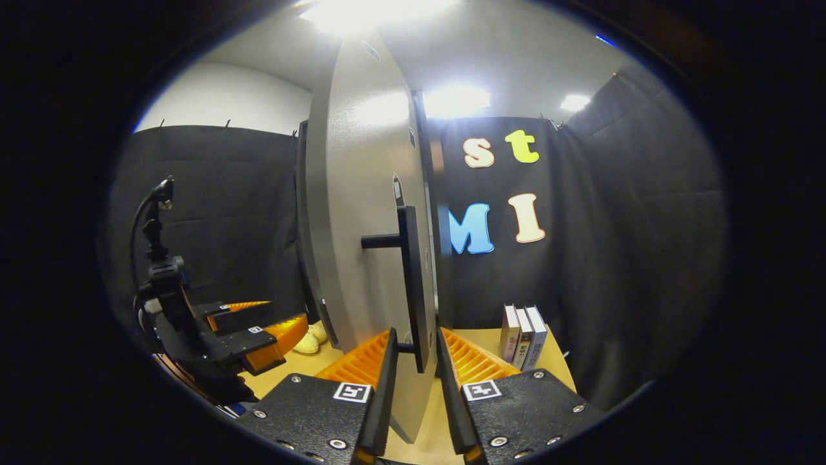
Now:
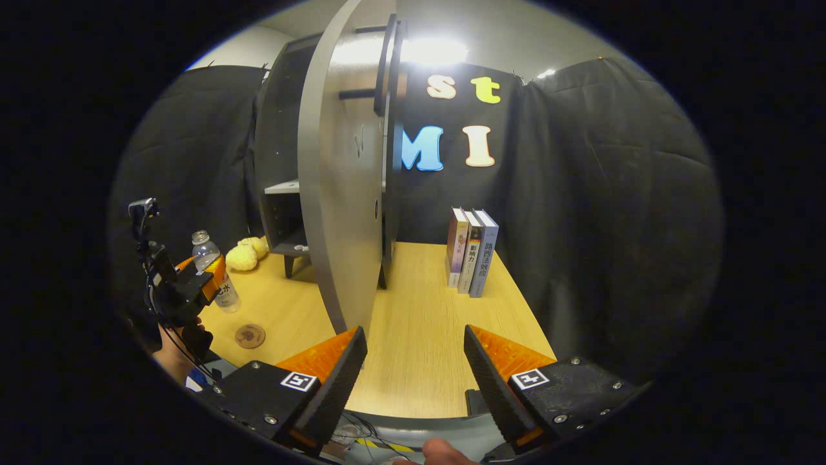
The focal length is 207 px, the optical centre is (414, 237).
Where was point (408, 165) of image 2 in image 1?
[459, 250]
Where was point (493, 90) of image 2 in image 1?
[529, 146]
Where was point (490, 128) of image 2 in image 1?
[535, 194]
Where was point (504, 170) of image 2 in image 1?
[556, 241]
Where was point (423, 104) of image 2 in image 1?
[464, 177]
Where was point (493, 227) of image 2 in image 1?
[543, 332]
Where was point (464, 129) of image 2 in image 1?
[510, 201]
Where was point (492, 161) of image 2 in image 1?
[542, 234]
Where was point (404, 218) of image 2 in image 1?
[459, 303]
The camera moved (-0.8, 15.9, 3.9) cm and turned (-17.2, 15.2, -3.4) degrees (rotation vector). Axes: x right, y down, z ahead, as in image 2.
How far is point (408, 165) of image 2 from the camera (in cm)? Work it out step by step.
Same point in image 1: (459, 250)
Lens distortion: too large to triangulate
Estimated depth ~ 89.8 cm
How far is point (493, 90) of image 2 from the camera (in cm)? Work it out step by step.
Same point in image 1: (529, 146)
Lens distortion: too large to triangulate
Estimated depth ~ 88.7 cm
